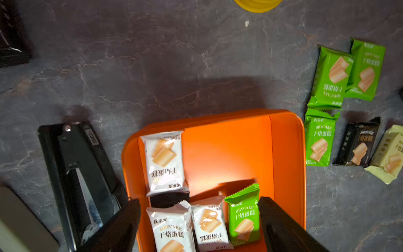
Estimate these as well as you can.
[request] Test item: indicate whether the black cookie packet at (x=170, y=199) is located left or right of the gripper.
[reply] left
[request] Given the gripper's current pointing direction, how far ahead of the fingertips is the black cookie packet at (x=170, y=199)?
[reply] 2.4 in
